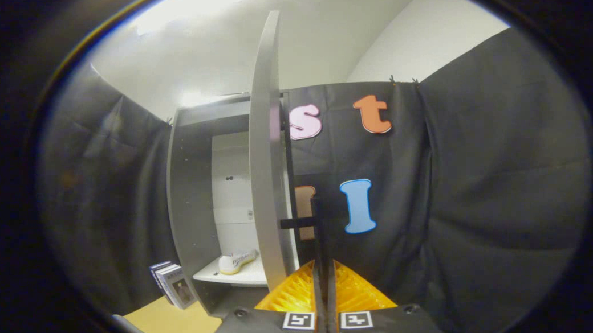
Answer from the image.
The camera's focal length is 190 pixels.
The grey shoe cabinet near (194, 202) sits 0.578m from the camera.
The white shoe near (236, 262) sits 0.489m from the camera.
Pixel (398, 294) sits 0.686m from the camera.
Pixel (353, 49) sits 1.661m from the camera.
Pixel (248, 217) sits 0.726m from the camera.
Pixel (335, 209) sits 0.840m from the camera.
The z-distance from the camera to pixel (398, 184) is 0.744m.
